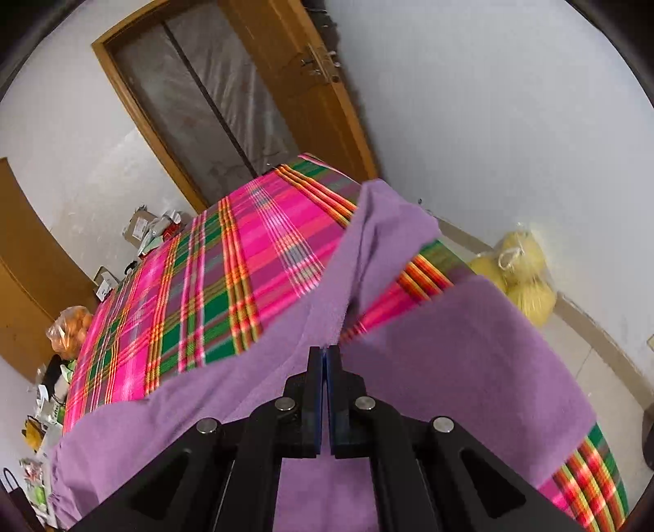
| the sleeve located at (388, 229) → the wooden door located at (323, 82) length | 0.823m |
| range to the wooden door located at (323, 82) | 0.677m |
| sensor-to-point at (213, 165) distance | 1.503m |
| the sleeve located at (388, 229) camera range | 0.216m |
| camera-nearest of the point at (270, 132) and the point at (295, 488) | The point at (295, 488) |
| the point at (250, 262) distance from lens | 0.284m |
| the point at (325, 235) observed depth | 0.258m |
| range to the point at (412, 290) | 0.172m |
